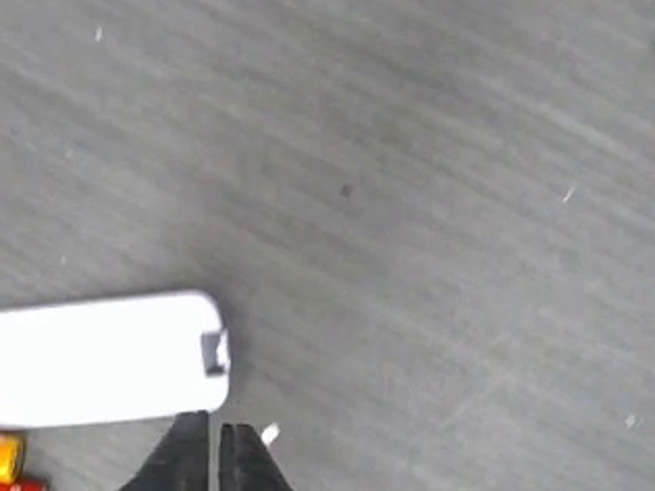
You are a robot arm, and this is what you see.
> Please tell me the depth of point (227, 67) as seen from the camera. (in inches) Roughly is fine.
7 in
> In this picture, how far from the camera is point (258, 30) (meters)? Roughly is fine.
0.18 m
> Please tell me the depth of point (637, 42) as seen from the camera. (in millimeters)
183 mm
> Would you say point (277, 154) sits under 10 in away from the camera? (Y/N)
Y
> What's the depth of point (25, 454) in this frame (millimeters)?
181 mm
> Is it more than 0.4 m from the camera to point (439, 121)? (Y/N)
N
